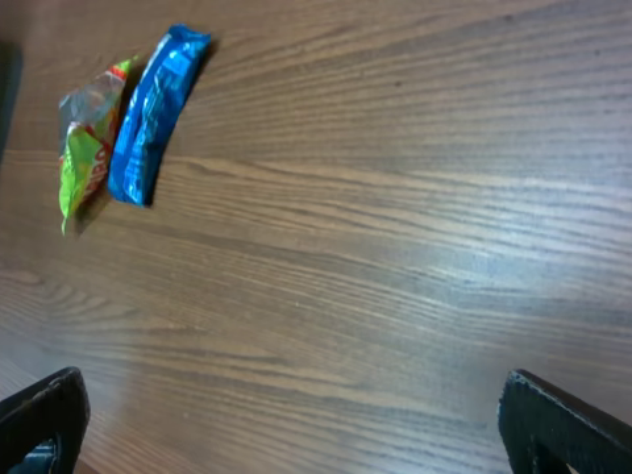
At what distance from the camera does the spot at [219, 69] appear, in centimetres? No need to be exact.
42 centimetres
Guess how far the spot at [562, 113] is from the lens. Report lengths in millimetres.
283 millimetres
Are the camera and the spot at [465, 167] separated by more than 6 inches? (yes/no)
Yes
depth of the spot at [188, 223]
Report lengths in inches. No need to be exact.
16 inches
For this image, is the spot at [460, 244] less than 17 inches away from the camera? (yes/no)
Yes
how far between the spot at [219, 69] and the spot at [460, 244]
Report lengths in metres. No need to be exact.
0.28 metres
